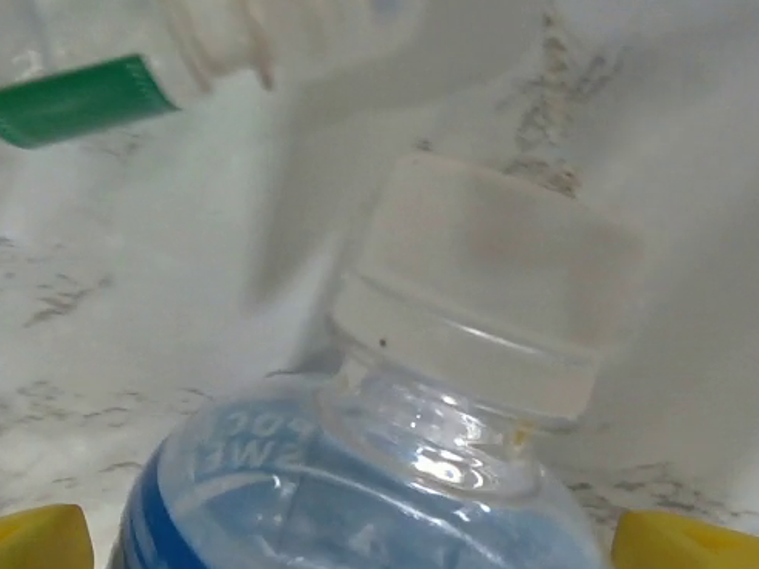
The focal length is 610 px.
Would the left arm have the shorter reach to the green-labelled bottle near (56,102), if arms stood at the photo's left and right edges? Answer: Yes.
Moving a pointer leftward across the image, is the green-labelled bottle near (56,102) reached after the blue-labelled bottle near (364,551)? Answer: Yes.
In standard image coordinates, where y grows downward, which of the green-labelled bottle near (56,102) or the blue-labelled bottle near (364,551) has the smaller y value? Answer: The green-labelled bottle.
